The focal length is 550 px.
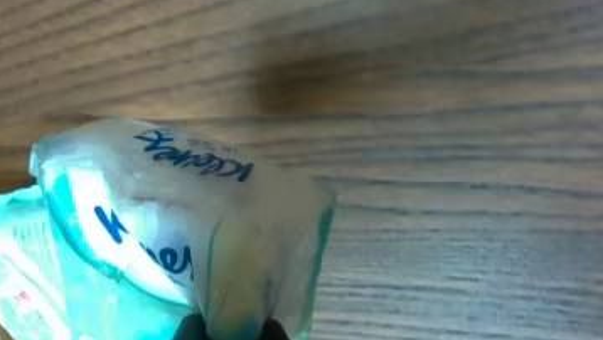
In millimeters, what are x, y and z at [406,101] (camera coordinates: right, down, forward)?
(31, -21, 168)

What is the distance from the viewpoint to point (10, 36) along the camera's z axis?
19.8cm

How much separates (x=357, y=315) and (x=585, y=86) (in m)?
0.105

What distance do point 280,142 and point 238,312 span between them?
0.344 feet

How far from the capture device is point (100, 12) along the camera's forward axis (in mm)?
184

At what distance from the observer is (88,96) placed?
0.198 meters

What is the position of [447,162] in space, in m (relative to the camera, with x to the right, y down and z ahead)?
(0.044, -0.003, 0.172)

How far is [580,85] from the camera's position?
15.4 cm

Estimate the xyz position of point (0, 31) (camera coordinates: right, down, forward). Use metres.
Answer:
(-0.116, -0.054, 0.198)

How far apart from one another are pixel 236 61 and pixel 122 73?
4.5 centimetres

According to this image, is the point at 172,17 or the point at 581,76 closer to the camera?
the point at 581,76

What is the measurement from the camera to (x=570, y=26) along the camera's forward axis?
14.9cm

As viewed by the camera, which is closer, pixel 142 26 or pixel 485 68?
pixel 485 68

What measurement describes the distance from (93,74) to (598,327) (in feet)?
0.617

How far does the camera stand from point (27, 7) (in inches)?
7.52

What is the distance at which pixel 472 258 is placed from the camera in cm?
18.1

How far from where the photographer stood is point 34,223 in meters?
0.184

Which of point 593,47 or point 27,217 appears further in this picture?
point 27,217

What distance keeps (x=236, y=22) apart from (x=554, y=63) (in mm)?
93

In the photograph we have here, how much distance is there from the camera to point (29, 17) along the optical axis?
0.193m

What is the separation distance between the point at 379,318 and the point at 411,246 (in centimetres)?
3.2
